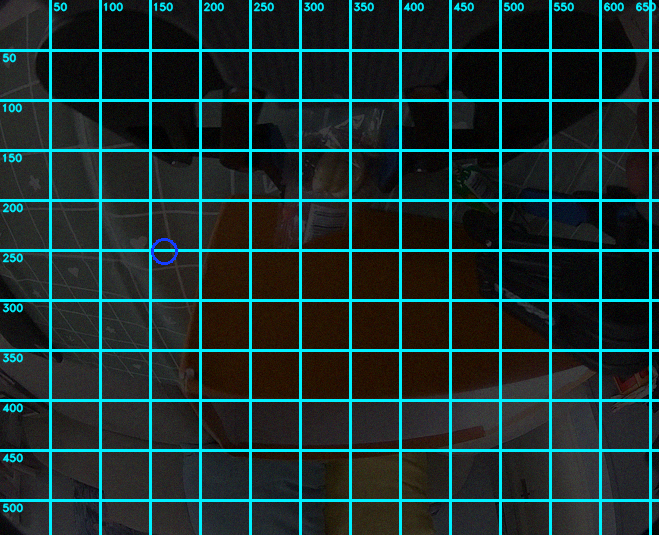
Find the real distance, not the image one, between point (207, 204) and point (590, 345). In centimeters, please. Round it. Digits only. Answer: 20
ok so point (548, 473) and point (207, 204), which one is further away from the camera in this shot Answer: point (548, 473)
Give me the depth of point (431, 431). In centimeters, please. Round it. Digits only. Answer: 30
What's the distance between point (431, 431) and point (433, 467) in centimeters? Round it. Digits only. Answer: 95
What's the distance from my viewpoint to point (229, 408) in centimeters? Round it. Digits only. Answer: 23
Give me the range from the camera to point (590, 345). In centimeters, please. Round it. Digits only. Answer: 7
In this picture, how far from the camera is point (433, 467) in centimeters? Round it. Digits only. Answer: 96
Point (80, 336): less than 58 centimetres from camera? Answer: yes
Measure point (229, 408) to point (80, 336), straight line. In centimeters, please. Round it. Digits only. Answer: 25
